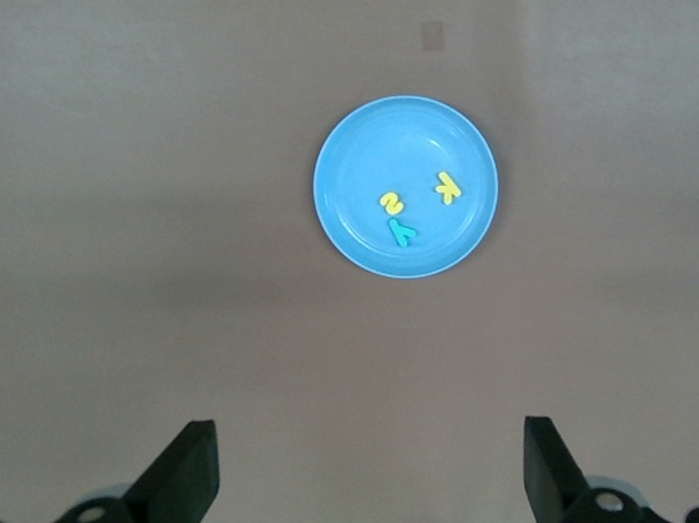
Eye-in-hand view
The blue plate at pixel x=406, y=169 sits 57.1 centimeters from the camera.
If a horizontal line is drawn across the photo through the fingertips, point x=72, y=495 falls below it.
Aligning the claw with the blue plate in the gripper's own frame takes 1.0 centimeters right and 9.5 centimeters up.
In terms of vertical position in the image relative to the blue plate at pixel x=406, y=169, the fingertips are further down.
